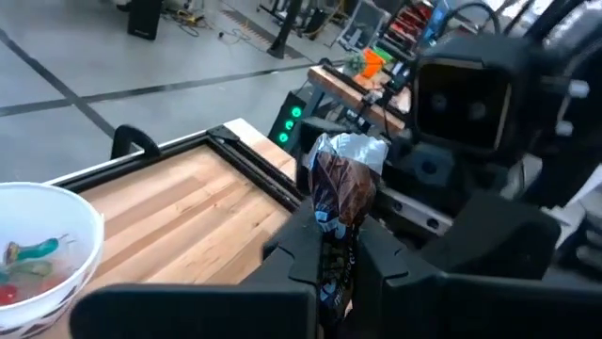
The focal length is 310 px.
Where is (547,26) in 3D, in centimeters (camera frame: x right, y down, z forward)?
(14.0, -8.3, 17.2)

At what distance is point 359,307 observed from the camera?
0.277 feet

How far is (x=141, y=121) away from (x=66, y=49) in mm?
960

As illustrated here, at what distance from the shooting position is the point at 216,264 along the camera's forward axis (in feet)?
1.628

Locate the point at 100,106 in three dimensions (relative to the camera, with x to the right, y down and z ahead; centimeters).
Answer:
(-134.1, -43.1, 199.4)

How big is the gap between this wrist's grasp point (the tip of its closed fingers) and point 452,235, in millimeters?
49

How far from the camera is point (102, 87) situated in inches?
85.33

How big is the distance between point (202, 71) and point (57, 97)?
4.590ft

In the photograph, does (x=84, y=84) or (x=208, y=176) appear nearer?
(x=208, y=176)

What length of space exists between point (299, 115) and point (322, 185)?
2172 millimetres

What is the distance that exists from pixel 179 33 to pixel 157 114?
5.873 ft

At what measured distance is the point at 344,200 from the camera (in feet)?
0.285

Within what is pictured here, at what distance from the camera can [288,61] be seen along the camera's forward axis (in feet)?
14.871

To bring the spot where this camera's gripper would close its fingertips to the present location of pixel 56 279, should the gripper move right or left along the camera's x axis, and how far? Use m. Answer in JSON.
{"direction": "left", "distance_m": 0.293}

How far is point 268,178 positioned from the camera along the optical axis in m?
0.718

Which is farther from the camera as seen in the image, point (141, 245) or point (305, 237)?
point (141, 245)

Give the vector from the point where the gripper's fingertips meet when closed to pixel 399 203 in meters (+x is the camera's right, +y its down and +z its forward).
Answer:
(0.042, -0.002, 0.056)

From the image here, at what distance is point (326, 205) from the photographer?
89mm

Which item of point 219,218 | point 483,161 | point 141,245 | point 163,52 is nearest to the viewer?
point 483,161

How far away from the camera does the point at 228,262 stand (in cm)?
50.9

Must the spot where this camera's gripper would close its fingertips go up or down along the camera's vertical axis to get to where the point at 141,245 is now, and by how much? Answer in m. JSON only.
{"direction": "down", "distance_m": 0.093}

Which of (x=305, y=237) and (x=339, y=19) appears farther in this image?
(x=339, y=19)

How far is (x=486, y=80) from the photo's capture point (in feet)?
0.432

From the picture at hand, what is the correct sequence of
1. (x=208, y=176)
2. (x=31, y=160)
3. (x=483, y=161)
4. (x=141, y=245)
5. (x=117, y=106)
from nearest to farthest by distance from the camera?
(x=483, y=161) < (x=141, y=245) < (x=208, y=176) < (x=31, y=160) < (x=117, y=106)

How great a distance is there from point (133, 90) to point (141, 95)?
0.229 feet

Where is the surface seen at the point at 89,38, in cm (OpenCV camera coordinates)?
(-182.7, -114.7, 258.1)

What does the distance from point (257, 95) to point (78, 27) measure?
165.3 centimetres
